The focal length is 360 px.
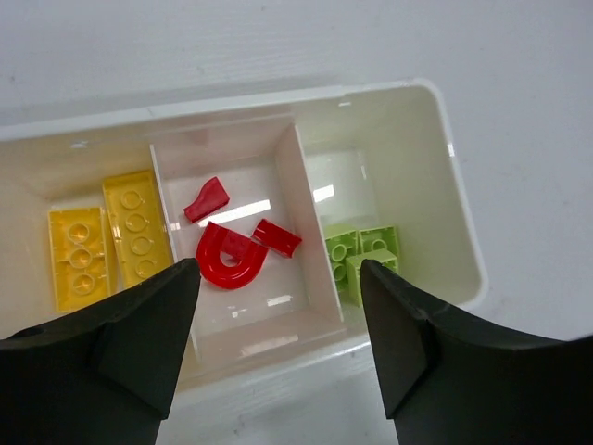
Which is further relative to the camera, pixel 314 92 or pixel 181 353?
pixel 314 92

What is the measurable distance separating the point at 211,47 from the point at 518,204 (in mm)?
309

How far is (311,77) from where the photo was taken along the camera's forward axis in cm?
30.1

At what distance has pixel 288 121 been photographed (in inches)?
8.69

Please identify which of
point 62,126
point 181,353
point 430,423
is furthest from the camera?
point 62,126

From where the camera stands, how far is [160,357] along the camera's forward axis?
0.351 ft

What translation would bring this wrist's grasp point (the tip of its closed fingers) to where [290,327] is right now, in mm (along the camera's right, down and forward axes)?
(1, 50, 89)

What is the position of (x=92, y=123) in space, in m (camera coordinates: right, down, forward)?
(-0.097, -0.049, 0.169)

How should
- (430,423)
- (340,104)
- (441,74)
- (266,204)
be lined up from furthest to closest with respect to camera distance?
(441,74) → (266,204) → (340,104) → (430,423)

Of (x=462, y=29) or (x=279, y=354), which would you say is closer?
(x=279, y=354)

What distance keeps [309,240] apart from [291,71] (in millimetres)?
146

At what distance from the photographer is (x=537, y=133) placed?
359 millimetres

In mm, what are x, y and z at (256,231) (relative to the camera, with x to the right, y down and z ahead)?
(-31, 3, 266)

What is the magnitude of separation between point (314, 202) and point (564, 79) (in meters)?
0.340

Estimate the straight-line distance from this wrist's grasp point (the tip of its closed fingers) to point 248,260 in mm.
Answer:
110

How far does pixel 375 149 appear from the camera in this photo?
11.30 inches

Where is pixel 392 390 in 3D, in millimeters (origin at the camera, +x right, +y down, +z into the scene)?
(28, 49, 109)

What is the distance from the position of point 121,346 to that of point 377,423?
10.43 inches

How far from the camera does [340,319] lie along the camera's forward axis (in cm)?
21.9

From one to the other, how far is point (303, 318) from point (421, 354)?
6.95 inches

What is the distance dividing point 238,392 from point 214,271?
94mm

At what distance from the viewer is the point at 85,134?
6.81 inches

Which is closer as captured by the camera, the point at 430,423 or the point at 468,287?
the point at 430,423

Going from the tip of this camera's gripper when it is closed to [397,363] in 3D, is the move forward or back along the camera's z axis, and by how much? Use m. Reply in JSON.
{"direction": "back", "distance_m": 0.045}

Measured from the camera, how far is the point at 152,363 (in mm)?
101

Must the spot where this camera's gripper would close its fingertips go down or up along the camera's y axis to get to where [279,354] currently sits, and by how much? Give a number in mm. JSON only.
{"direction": "down", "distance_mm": 51}

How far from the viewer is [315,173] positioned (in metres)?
0.291
